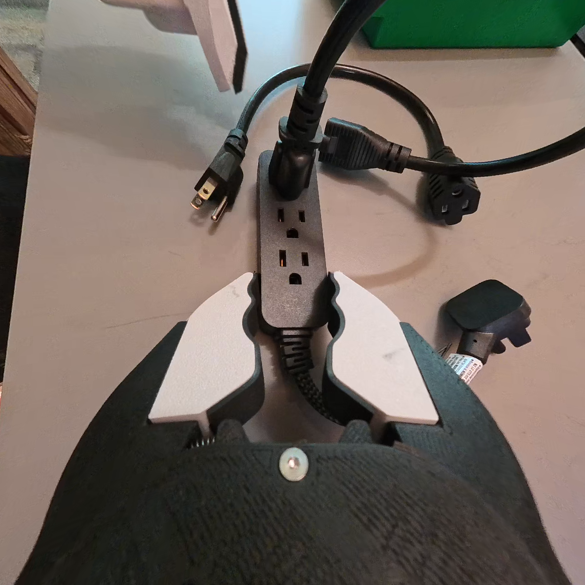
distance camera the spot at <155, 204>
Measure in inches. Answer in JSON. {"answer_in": 6.6}
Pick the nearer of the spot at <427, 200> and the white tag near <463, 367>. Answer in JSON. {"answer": "white tag near <463, 367>"}
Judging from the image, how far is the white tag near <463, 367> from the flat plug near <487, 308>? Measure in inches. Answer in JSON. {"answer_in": 1.5}
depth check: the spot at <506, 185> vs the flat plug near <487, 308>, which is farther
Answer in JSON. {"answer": "spot at <506, 185>"}
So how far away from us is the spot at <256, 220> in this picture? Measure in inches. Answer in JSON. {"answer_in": 6.8}
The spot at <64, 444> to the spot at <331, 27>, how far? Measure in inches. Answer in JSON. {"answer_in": 8.2}
